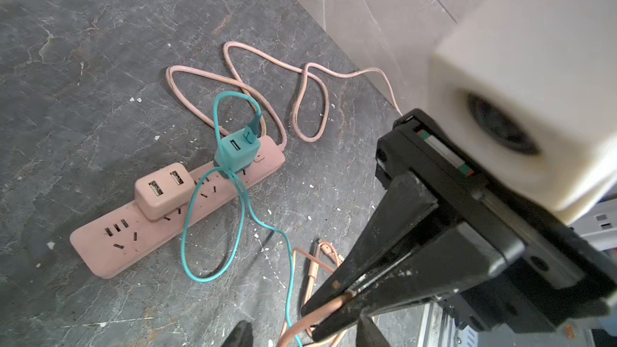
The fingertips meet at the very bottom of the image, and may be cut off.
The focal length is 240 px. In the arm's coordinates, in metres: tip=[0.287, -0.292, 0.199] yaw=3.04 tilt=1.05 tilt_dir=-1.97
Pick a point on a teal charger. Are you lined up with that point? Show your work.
Teal charger: pixel (237, 154)
Where the gripper would land if it went straight down: (219, 340)
Offset right in the picture ≈ -0.022 m, after correcting for the viewing angle (in raw pixels, the point is right of the landing spot)
Offset up in the picture ≈ 0.156 m
Picture right, in the arm's axes = (cos(yaw), sin(yaw)) = (cos(3.04), sin(3.04)) = (-0.995, 0.101)
Picture up, in the arm's axes = (-sin(yaw), cos(yaw)) = (-0.101, -0.995)
Move = offset right × picture right + offset up × picture up = -0.022 × (-0.995, 0.101) + 0.156 × (-0.101, -0.995) = (0.006, -0.157) m
New position = tip + move = (0.287, -0.292) + (0.006, -0.157) = (0.293, -0.449) m
Length of the move = √(0.006² + (-0.157)²) = 0.157 m
Lined up (within 0.02 m)? 0.157 ≥ 0.02, so no
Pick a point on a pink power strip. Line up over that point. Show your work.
Pink power strip: pixel (110, 253)
Where the gripper would land if it went straight down: (219, 340)
Offset right in the picture ≈ -0.105 m
Offset up in the picture ≈ 0.060 m
Picture right, in the arm's axes = (cos(yaw), sin(yaw)) = (cos(3.04), sin(3.04)) = (-0.995, 0.101)
Picture up, in the arm's axes = (-sin(yaw), cos(yaw)) = (-0.101, -0.995)
Move = offset right × picture right + offset up × picture up = -0.105 × (-0.995, 0.101) + 0.060 × (-0.101, -0.995) = (0.098, -0.070) m
New position = tip + move = (0.287, -0.292) + (0.098, -0.070) = (0.385, -0.362) m
Length of the move = √(0.098² + (-0.070)²) = 0.120 m
Lined up already (within 0.02 m)? 0.120 ≥ 0.02, so no
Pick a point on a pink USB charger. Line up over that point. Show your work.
Pink USB charger: pixel (163, 191)
Where the gripper would land if it went straight down: (219, 340)
Offset right in the picture ≈ -0.076 m
Offset up in the picture ≈ 0.101 m
Picture right, in the arm's axes = (cos(yaw), sin(yaw)) = (cos(3.04), sin(3.04)) = (-0.995, 0.101)
Picture up, in the arm's axes = (-sin(yaw), cos(yaw)) = (-0.101, -0.995)
Move = offset right × picture right + offset up × picture up = -0.076 × (-0.995, 0.101) + 0.101 × (-0.101, -0.995) = (0.065, -0.108) m
New position = tip + move = (0.287, -0.292) + (0.065, -0.108) = (0.352, -0.400) m
Length of the move = √(0.065² + (-0.108)²) = 0.126 m
Lined up already (within 0.02 m)? 0.126 ≥ 0.02, so no
